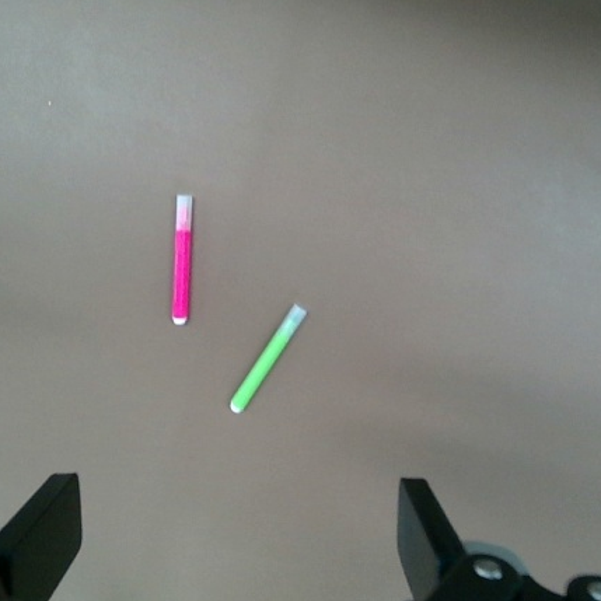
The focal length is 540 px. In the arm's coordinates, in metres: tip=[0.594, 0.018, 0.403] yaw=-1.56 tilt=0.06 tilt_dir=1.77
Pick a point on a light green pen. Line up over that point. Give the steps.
Light green pen: pixel (297, 313)
Spot straight below the gripper: (290, 301)
Offset right in the image ≈ 0.008 m
Offset up in the image ≈ -0.011 m
Image right, in the arm's axes = (cos(yaw), sin(yaw)) = (cos(-1.56), sin(-1.56)) = (0.011, -1.000)
Image up, in the arm's axes = (-sin(yaw), cos(yaw)) = (1.000, 0.011)
Move = offset right × image right + offset up × image up = 0.008 × (0.011, -1.000) + (-0.011) × (1.000, 0.011) = (-0.011, -0.008) m
New position = tip + move = (0.594, 0.018) + (-0.011, -0.008) = (0.583, 0.010) m
Length of the move = √((-0.011)² + (-0.008)²) = 0.014 m
Lined up before moving (within 0.02 m)? 0.014 < 0.02, so yes
